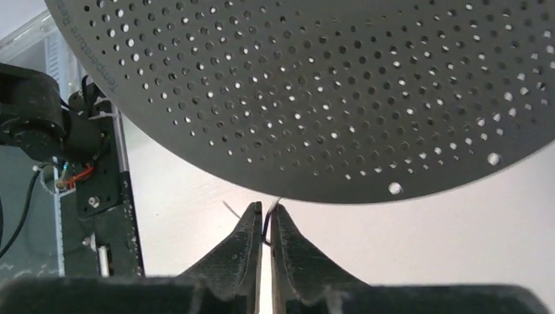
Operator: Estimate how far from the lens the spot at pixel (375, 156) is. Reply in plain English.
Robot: Maybe 0.112 meters.
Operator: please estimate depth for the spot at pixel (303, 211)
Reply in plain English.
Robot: I'd say 0.382 meters.
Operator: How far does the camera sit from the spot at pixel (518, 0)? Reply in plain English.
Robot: It's 0.104 meters away.
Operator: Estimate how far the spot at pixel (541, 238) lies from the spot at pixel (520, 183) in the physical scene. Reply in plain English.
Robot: Just about 0.048 meters.
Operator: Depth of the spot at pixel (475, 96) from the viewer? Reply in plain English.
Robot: Somewhere near 0.107 meters.
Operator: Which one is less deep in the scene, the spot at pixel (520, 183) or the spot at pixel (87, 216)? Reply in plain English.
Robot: The spot at pixel (520, 183).
